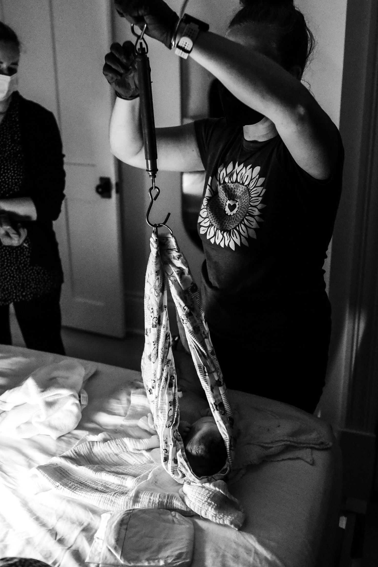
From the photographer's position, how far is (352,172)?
178cm

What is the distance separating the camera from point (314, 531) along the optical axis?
105cm

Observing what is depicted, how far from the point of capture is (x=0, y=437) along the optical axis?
1340 mm

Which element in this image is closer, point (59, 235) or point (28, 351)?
point (28, 351)

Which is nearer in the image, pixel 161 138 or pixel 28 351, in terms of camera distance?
pixel 161 138

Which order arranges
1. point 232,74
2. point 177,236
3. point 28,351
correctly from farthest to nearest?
point 177,236, point 28,351, point 232,74

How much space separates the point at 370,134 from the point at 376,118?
5cm

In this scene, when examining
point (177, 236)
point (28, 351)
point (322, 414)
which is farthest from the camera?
point (177, 236)

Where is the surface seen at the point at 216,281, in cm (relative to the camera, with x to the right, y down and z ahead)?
(6, 0, 133)

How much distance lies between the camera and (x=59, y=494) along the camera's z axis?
43.8 inches

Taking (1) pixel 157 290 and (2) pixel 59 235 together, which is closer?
(1) pixel 157 290

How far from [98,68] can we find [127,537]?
7.97 feet

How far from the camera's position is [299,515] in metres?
1.07

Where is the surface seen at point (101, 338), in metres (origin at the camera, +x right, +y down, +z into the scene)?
(-0.50, 0.31, 3.28)

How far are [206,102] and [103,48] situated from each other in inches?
23.1

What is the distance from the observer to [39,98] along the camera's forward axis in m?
3.06

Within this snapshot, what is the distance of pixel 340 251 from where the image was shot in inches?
74.0

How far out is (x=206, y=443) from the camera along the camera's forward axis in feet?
3.68

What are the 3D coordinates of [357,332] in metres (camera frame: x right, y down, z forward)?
(0.55, 0.16, 1.92)

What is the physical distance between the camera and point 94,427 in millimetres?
1358

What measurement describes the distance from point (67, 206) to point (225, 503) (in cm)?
239

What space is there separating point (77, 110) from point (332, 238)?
65.6 inches

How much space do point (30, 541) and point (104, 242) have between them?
2.22 metres
